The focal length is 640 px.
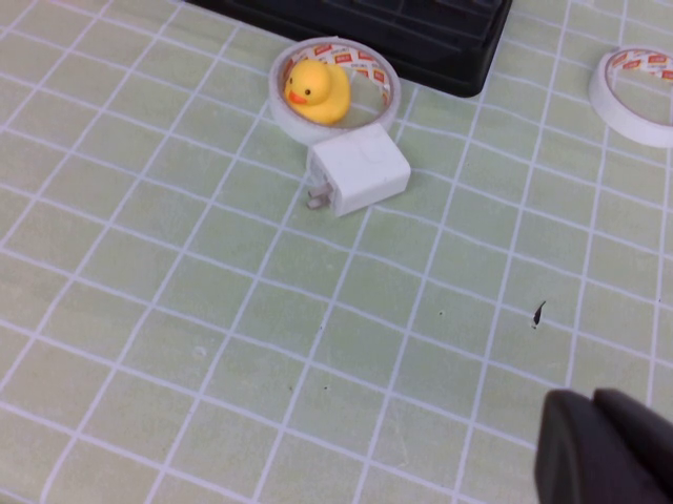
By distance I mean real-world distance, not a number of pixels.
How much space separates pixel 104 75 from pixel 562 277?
0.338m

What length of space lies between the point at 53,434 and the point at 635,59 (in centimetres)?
49.6

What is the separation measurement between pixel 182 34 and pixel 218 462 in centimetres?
31.6

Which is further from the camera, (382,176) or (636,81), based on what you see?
(636,81)

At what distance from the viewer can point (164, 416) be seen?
33.5 cm

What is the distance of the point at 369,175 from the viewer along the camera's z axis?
0.398 m

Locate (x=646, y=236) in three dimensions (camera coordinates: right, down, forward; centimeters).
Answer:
(21.1, -2.1, 43.5)

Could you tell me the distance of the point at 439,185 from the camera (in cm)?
43.5

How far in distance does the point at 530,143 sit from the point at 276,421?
10.83 inches

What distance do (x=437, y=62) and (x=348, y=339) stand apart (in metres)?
0.227

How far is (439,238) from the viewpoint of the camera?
41.3 centimetres

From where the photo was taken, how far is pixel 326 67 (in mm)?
425

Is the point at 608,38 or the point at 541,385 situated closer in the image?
the point at 541,385

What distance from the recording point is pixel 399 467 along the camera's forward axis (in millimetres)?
337

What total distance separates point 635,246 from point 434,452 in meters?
0.205

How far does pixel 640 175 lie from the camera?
46.3 cm

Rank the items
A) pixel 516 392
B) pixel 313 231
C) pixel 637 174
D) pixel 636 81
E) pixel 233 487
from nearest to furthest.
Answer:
pixel 233 487 → pixel 516 392 → pixel 313 231 → pixel 637 174 → pixel 636 81

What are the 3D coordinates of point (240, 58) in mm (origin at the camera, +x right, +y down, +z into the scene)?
(-69, -154, 471)

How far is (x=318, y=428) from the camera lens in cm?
34.2

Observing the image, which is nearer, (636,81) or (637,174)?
(637,174)

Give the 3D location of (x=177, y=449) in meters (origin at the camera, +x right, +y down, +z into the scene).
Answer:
(-0.080, 0.093, 0.327)

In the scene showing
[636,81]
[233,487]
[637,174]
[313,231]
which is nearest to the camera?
[233,487]

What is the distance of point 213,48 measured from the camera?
0.473 metres
